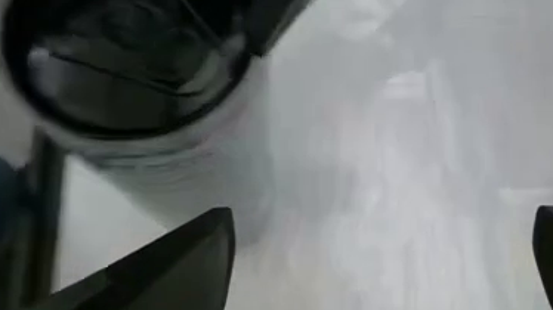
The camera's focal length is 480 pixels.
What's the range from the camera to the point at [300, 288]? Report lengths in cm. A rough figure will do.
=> 24cm, roughly.
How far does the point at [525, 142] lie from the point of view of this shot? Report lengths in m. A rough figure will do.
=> Around 0.27m.
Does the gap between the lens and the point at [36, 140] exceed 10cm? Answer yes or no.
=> Yes.
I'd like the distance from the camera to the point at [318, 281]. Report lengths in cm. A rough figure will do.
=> Around 24cm.
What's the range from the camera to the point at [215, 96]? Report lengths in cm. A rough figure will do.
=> 11cm, roughly.
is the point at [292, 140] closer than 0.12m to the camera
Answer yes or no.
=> No.
